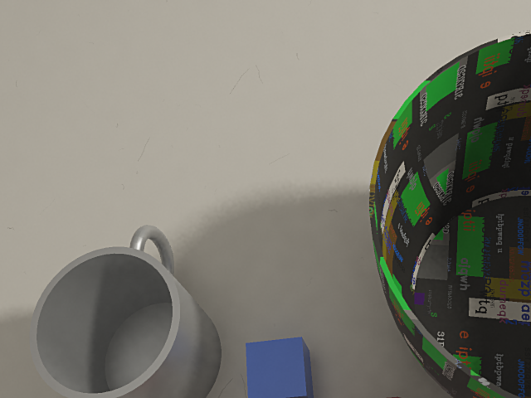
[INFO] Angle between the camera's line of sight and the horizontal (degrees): 61
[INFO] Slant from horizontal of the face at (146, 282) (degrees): 89
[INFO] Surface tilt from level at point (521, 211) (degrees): 0
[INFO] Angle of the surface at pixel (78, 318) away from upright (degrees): 1
